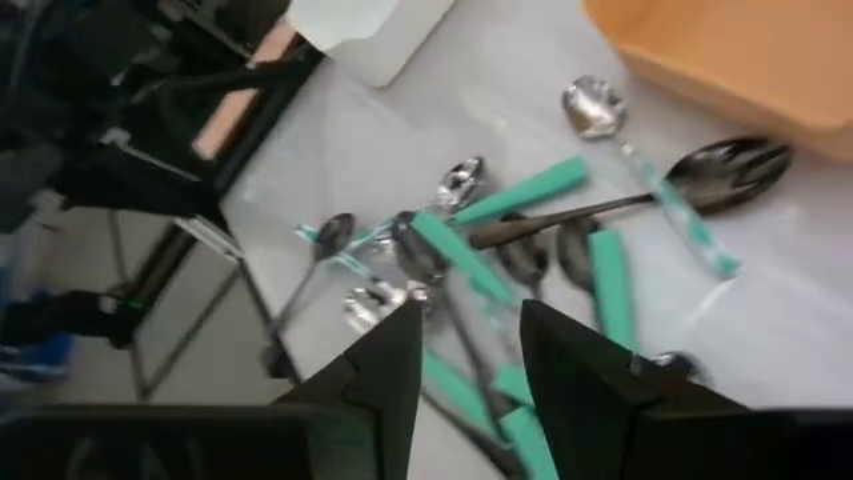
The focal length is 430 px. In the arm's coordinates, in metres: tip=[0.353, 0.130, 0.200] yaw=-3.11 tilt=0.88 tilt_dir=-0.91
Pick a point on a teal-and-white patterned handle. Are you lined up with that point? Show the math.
Teal-and-white patterned handle: pixel (688, 224)
Going straight down, the gripper lands at: (637, 355)
Gap right in the image ≈ 0.040 m
Gap up in the image ≈ 0.077 m
Image right, in the arm's axes = (cos(yaw), sin(yaw)) = (cos(-3.11), sin(-3.11)) = (-1.000, -0.032)
Image up, in the arm's axes = (-sin(yaw), cos(yaw)) = (0.032, -1.000)
Move = gap right * image right + gap up * image up = 0.040 * (-1.000, -0.032) + 0.077 * (0.032, -1.000) = (-0.038, -0.078) m
Goal = tip + move = (0.353, 0.130) + (-0.038, -0.078) = (0.315, 0.052) m
Length of the move = sqrt((-0.038)^2 + (-0.078)^2) = 0.087 m
Lined up (within 0.02 m)? 0.087 >= 0.02, so no
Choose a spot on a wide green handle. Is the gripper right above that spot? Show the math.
Wide green handle: pixel (564, 175)
Going straight down, the gripper lands at: (637, 355)
Gap right in the image ≈ -0.031 m
Gap up in the image ≈ 0.129 m
Image right, in the arm's axes = (cos(yaw), sin(yaw)) = (cos(-3.11), sin(-3.11)) = (-1.000, -0.032)
Image up, in the arm's axes = (-sin(yaw), cos(yaw)) = (0.032, -1.000)
Move = gap right * image right + gap up * image up = -0.031 * (-1.000, -0.032) + 0.129 * (0.032, -1.000) = (0.035, -0.128) m
Goal = tip + move = (0.353, 0.130) + (0.035, -0.128) = (0.388, 0.002) m
Length of the move = sqrt(0.035^2 + (-0.128)^2) = 0.133 m
Lined up (within 0.02 m)? 0.133 >= 0.02, so no
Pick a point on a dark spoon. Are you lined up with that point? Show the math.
Dark spoon: pixel (736, 167)
Going straight down, the gripper lands at: (637, 355)
Gap right in the image ≈ 0.070 m
Gap up in the image ≈ 0.103 m
Image right, in the arm's axes = (cos(yaw), sin(yaw)) = (cos(-3.11), sin(-3.11)) = (-1.000, -0.032)
Image up, in the arm's axes = (-sin(yaw), cos(yaw)) = (0.032, -1.000)
Move = gap right * image right + gap up * image up = 0.070 * (-1.000, -0.032) + 0.103 * (0.032, -1.000) = (-0.067, -0.105) m
Goal = tip + move = (0.353, 0.130) + (-0.067, -0.105) = (0.286, 0.025) m
Length of the move = sqrt((-0.067)^2 + (-0.105)^2) = 0.125 m
Lined up (within 0.02 m)? 0.125 >= 0.02, so no
